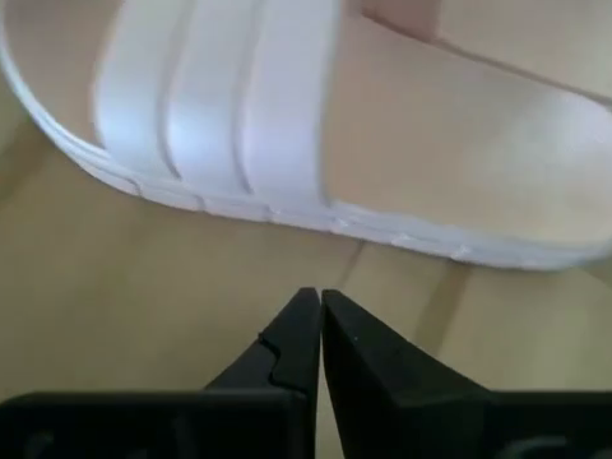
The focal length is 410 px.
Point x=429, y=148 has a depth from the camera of 6 in.
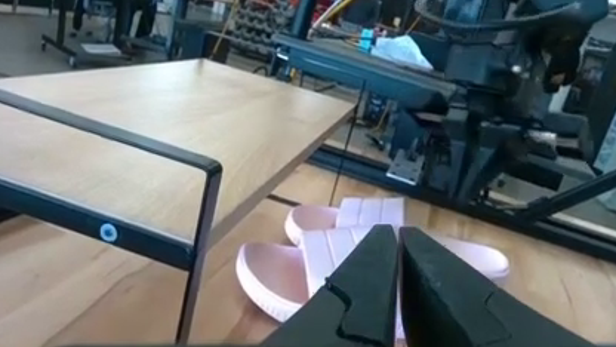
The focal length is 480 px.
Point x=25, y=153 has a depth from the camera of 10 in.
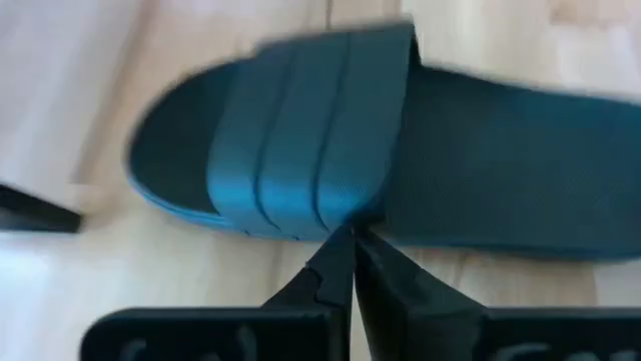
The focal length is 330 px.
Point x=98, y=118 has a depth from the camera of 7 in.
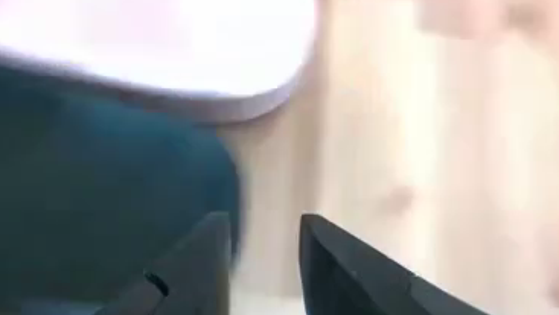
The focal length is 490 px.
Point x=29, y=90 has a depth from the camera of 7 in.
